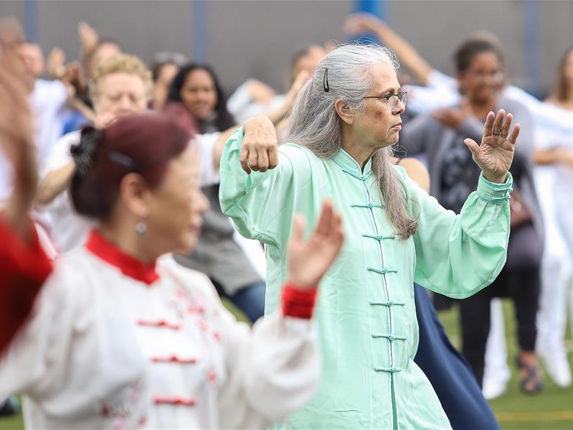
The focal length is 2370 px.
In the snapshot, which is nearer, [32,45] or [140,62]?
[140,62]

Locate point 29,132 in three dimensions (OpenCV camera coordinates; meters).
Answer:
(-0.48, -0.16, 4.46)

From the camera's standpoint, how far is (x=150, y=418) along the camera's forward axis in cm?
502

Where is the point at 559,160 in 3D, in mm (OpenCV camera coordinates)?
(2041, -407, 17693)

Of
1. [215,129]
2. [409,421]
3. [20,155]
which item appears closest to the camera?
[20,155]

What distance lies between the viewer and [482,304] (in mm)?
13272

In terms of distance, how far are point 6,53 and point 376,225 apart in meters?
3.33

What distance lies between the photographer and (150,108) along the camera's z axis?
1266 cm

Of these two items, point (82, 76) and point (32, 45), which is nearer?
point (82, 76)

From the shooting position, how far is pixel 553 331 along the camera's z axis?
54.7ft

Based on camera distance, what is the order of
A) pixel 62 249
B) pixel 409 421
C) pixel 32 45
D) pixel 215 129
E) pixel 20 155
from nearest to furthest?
1. pixel 20 155
2. pixel 409 421
3. pixel 62 249
4. pixel 215 129
5. pixel 32 45

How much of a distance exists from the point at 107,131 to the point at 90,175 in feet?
0.36

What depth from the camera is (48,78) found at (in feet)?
111

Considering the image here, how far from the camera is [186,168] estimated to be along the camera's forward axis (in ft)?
17.1

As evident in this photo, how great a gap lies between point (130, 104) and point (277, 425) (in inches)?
157

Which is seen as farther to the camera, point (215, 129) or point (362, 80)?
point (215, 129)

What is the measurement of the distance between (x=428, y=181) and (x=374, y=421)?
1.82 m

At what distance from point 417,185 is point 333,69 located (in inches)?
20.8

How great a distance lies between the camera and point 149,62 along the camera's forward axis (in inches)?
1429

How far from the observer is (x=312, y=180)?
7.58 meters

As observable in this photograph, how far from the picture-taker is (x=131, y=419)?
196 inches

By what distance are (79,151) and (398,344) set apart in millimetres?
2427

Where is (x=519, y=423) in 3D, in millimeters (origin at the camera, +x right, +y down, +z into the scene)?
(1333, 1190, 13550)
